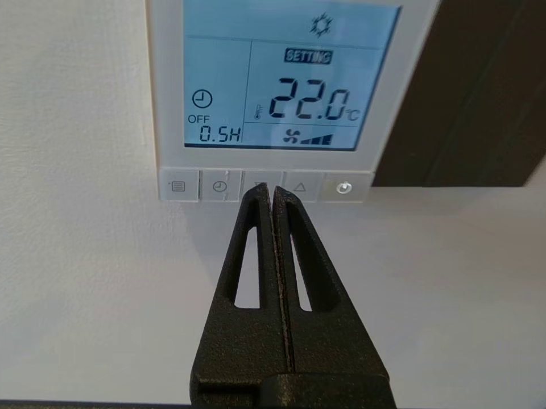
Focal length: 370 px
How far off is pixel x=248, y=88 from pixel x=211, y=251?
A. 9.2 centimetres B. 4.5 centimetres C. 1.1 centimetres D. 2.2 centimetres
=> A
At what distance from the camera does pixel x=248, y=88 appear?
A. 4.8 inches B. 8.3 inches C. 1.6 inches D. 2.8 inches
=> A
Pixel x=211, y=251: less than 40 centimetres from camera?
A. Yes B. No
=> A
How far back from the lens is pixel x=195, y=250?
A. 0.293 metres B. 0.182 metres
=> B
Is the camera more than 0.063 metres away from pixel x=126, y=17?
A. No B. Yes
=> B
